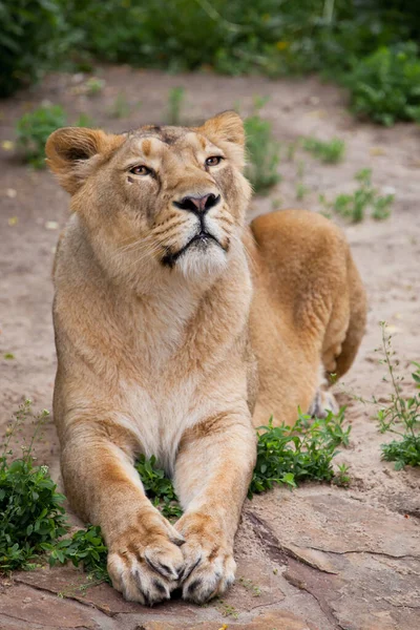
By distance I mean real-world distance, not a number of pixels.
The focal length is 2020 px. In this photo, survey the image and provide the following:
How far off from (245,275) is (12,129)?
1033cm

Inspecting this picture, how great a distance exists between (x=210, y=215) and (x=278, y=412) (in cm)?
283

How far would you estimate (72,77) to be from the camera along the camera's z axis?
2134 centimetres

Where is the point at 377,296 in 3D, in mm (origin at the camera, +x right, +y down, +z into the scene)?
(1084, -119, 13086)

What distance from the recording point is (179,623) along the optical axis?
6039mm

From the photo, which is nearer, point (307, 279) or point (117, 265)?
point (117, 265)

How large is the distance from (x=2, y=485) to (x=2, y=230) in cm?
831

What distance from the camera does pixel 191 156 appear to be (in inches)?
308

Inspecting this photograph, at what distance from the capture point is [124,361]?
7.88 meters

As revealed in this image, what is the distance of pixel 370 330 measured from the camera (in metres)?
12.4

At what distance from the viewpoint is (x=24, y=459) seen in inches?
283

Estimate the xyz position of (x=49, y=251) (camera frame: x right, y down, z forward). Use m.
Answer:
(-1.16, -0.46, 14.62)

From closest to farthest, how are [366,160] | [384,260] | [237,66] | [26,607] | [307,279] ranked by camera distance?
[26,607] < [307,279] < [384,260] < [366,160] < [237,66]

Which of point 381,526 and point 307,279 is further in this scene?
point 307,279

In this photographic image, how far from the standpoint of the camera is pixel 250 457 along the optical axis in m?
7.72

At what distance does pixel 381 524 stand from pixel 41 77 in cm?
1437

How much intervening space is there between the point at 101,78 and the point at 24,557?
1498cm

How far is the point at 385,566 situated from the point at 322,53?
14791 mm

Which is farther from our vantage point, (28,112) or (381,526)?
(28,112)

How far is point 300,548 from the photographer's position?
6996 mm

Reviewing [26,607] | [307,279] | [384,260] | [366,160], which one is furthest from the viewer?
[366,160]

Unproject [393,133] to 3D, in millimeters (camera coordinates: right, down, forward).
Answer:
(1670, -1650, 18422)

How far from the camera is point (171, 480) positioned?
7.91m
